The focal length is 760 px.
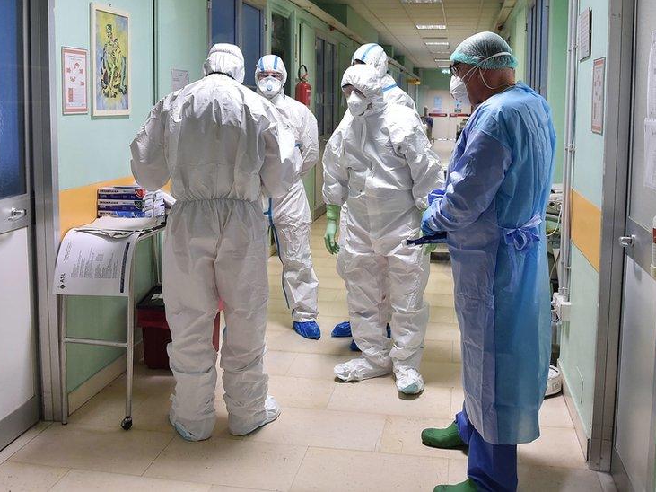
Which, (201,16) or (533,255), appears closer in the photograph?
(533,255)

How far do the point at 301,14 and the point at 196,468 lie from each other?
5.82m

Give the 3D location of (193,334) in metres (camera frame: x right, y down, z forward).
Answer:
(-0.53, 0.35, 3.00)

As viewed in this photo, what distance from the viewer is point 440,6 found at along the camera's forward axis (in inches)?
414

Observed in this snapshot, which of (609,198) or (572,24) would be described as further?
(572,24)

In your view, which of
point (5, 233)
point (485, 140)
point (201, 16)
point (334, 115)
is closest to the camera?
point (485, 140)

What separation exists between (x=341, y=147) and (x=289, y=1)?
153 inches

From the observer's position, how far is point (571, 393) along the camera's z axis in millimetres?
3391

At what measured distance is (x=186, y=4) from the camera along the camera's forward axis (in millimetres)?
4392

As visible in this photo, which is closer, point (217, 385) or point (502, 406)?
point (502, 406)

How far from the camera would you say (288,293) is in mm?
4600

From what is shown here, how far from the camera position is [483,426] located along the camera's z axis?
8.16 ft

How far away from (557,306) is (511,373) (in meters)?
1.19

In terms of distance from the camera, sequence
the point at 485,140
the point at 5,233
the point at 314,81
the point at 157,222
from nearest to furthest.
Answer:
1. the point at 485,140
2. the point at 5,233
3. the point at 157,222
4. the point at 314,81

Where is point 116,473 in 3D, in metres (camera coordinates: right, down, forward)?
(-0.78, 0.84, 2.78)

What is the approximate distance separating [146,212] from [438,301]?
259cm

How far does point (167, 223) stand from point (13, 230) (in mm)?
582

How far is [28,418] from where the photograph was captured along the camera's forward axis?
3106mm

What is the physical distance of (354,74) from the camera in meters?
3.57

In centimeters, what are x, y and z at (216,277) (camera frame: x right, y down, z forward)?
(-44, 13, 301)

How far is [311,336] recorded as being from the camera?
14.7ft

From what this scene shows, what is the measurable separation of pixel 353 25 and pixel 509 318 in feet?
31.8

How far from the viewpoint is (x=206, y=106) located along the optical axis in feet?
9.25
